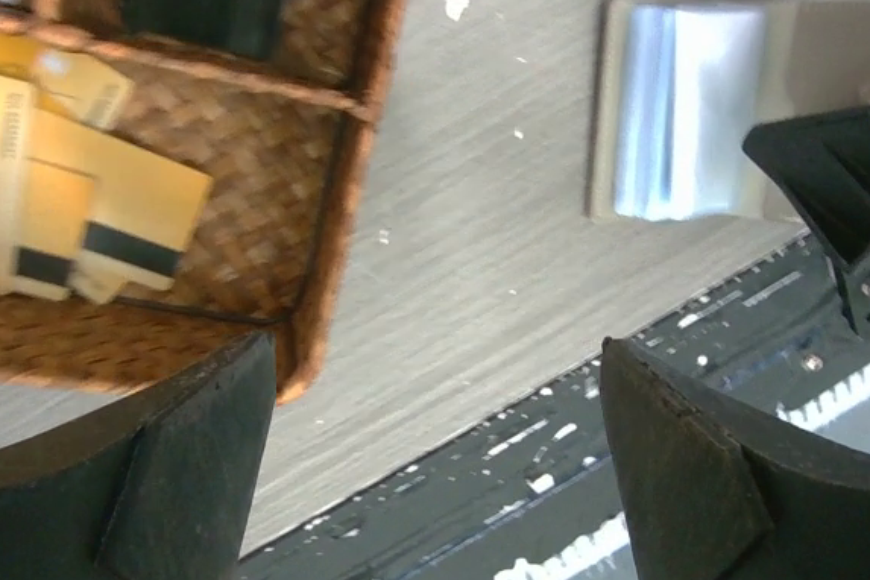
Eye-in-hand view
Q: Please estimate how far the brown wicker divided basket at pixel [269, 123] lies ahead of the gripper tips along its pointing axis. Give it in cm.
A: Approx. 14.1 centimeters.
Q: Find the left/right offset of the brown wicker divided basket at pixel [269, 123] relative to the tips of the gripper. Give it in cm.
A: 7.2 centimeters to the left to line up with the brown wicker divided basket at pixel [269, 123].
